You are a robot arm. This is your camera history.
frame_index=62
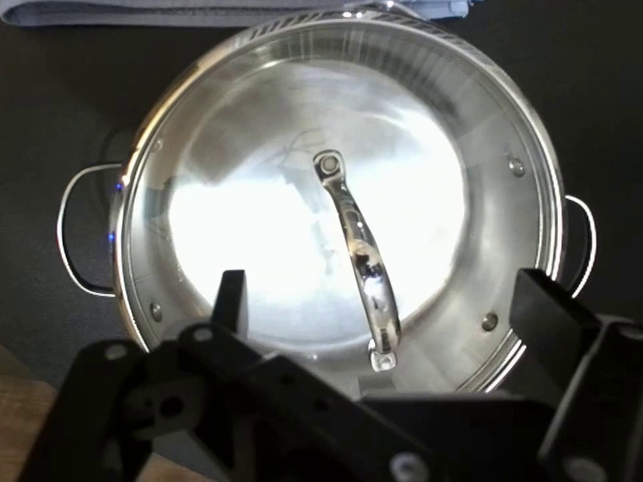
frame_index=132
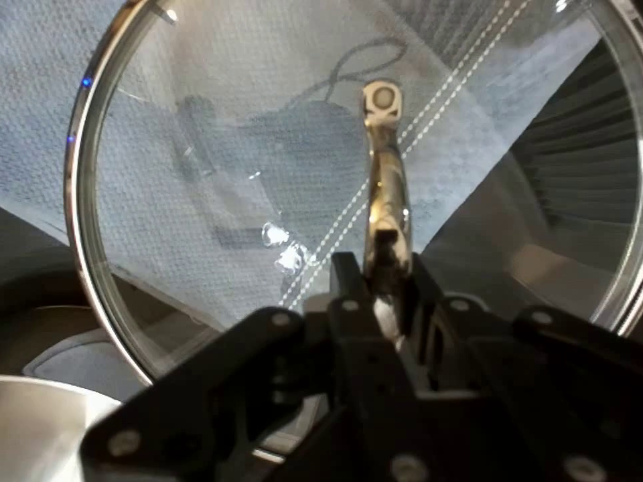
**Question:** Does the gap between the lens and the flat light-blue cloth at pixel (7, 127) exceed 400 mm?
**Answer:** no

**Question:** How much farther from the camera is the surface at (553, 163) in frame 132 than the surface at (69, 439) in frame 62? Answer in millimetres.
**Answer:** 279 mm

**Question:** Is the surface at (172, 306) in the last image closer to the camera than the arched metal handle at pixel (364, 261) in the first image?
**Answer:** no

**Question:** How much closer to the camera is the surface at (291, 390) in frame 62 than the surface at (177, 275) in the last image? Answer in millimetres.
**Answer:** 268 mm

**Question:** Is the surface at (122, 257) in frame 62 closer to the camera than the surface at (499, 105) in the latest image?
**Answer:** yes

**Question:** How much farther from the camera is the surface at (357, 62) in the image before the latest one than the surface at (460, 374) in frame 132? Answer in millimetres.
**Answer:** 224 mm

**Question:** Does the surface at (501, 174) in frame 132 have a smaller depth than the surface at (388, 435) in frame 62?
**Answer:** no

